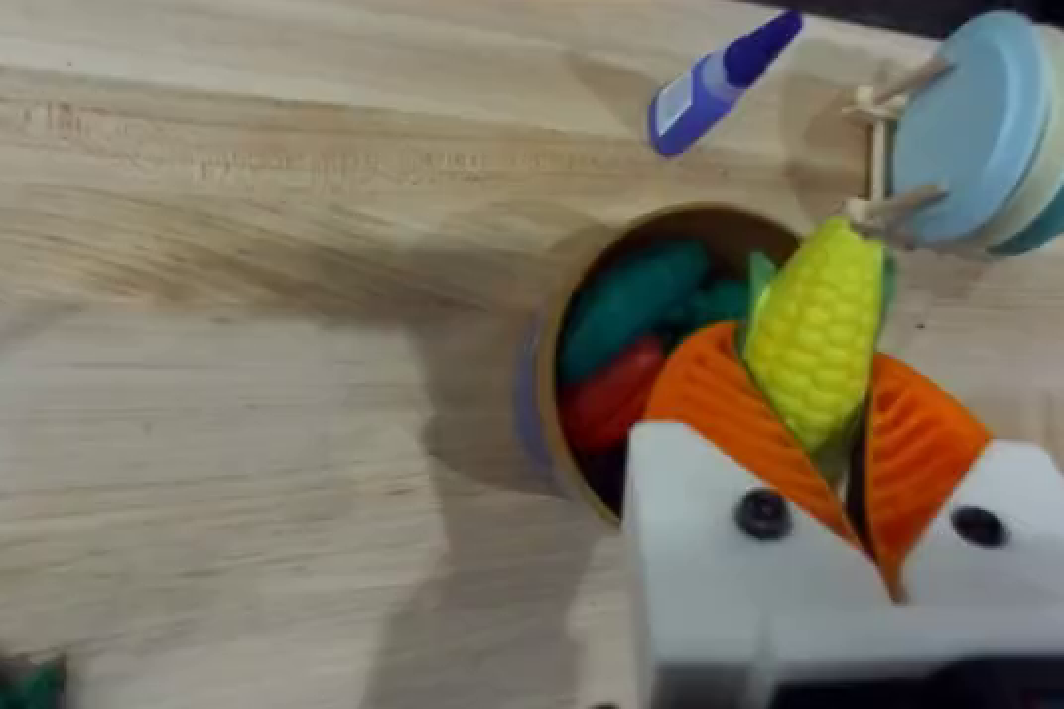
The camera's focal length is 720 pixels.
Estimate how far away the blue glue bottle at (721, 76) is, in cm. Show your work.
True span ≈ 2.8 cm
Endpoints: (704, 56), (739, 97)
Span in the image = √((739 − 704)² + (97 − 56)²) = 54 px
Depth = focal length × true span ÷ span in the image = 720 × 2.8 ÷ 54 = 37.3 cm
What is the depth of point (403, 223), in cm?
35.1
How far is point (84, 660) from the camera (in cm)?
27.8
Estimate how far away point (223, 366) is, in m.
0.312
